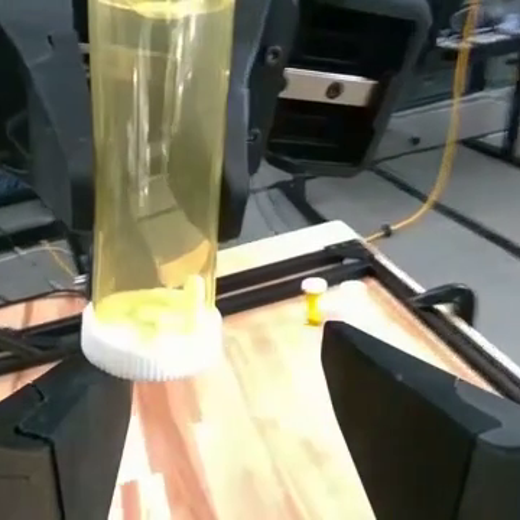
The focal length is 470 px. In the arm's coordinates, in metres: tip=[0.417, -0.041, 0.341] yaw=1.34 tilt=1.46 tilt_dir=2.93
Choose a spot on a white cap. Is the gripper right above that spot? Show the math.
White cap: at (152, 345)
Where the gripper would land: (236, 339)
Gap right in the image ~ -0.015 m
Gap up in the image ~ -0.023 m
Image right, in the arm's axes = (cos(yaw), sin(yaw)) = (cos(1.34), sin(1.34)) = (0.229, 0.973)
Image up, in the arm's axes = (-sin(yaw), cos(yaw)) = (-0.973, 0.229)
Move = gap right * image right + gap up * image up = -0.015 * (0.229, 0.973) + (-0.023) * (-0.973, 0.229) = (0.019, -0.020) m
Goal = tip + move = (0.417, -0.041) + (0.019, -0.020) = (0.436, -0.061) m
Length of the move = sqrt(0.019**2 + (-0.020)**2) = 0.028 m
Lined up (within 0.02 m)? 0.028 >= 0.02, so no
